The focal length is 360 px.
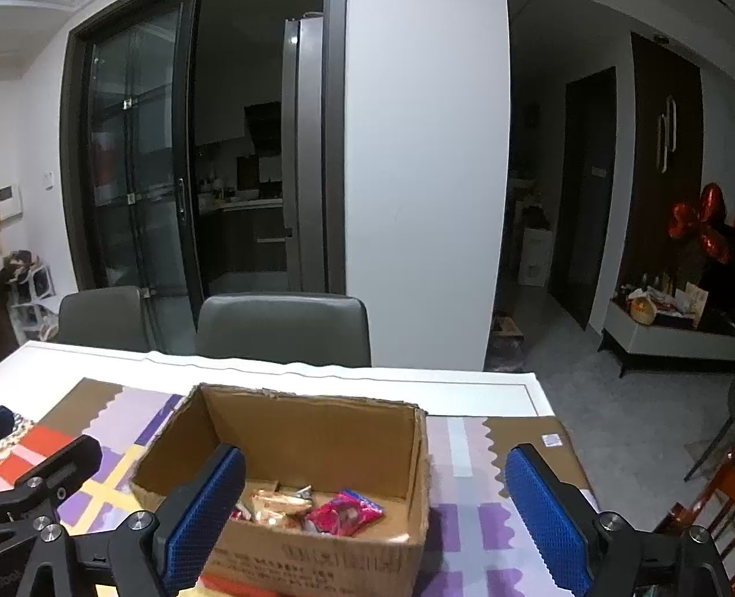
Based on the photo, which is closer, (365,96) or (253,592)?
(253,592)

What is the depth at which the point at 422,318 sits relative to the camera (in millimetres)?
1392

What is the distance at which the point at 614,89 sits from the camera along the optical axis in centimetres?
174.8

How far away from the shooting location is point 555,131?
2.874 m

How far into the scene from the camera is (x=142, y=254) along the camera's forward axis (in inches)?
60.27

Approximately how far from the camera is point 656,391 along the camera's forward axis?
162.1 cm

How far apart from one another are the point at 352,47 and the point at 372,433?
126.4 cm

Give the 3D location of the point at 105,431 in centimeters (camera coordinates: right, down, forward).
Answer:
(-43.8, 20.2, 44.3)

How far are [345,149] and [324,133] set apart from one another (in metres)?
0.098

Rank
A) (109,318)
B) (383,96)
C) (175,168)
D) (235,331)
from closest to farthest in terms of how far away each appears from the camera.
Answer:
(235,331) < (109,318) < (383,96) < (175,168)

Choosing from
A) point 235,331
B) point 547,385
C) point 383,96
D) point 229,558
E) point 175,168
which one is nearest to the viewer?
point 229,558

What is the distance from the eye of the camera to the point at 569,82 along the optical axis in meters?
2.369

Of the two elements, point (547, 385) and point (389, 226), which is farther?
point (547, 385)

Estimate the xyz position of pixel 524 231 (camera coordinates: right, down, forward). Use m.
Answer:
(1.450, -0.655, 3.069)

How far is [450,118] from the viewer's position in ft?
3.642

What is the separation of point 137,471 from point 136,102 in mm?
1769

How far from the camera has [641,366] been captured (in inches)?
72.07

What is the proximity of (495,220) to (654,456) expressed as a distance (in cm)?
134.1

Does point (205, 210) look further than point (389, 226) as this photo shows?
Yes

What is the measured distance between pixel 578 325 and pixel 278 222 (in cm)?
276.1

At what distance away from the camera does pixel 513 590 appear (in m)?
0.236

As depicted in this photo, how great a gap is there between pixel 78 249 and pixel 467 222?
193.7cm

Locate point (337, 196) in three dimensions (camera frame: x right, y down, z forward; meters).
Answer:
(-0.109, -0.373, 1.256)
